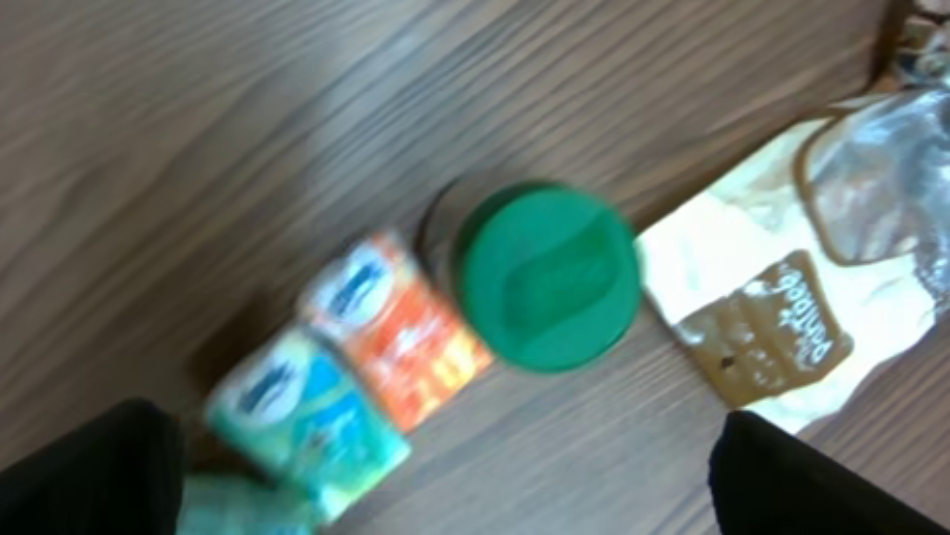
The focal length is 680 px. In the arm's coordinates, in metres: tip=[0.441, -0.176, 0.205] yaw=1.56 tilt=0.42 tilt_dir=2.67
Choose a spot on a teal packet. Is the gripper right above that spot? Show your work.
Teal packet: at (295, 413)
Where the gripper would land: (351, 243)
Offset right in the image ≈ -0.022 m
Offset up in the image ≈ -0.068 m
Image right, in the arm's axes = (cos(yaw), sin(yaw)) = (cos(1.56), sin(1.56)) = (0.011, 1.000)
Image up, in the arm's axes = (-sin(yaw), cos(yaw)) = (-1.000, 0.011)
Move = offset right × image right + offset up × image up = -0.022 × (0.011, 1.000) + (-0.068) × (-1.000, 0.011) = (0.068, -0.023) m
New position = tip + move = (0.441, -0.176) + (0.068, -0.023) = (0.509, -0.199) m
Length of the move = √(0.068² + (-0.023)²) = 0.072 m
Lined up (within 0.02 m)? 0.072 ≥ 0.02, so no
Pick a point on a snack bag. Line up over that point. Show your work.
Snack bag: at (372, 303)
Where the gripper would land: (351, 243)
Offset right in the image ≈ 0.008 m
Offset up in the image ≈ -0.024 m
Image right, in the arm's axes = (cos(yaw), sin(yaw)) = (cos(1.56), sin(1.56)) = (0.011, 1.000)
Image up, in the arm's axes = (-sin(yaw), cos(yaw)) = (-1.000, 0.011)
Move = offset right × image right + offset up × image up = 0.008 × (0.011, 1.000) + (-0.024) × (-1.000, 0.011) = (0.024, 0.008) m
New position = tip + move = (0.441, -0.176) + (0.024, 0.008) = (0.465, -0.168) m
Length of the move = √(0.024² + 0.008²) = 0.025 m
Already lined up (within 0.02 m)? 0.025 ≥ 0.02, so no
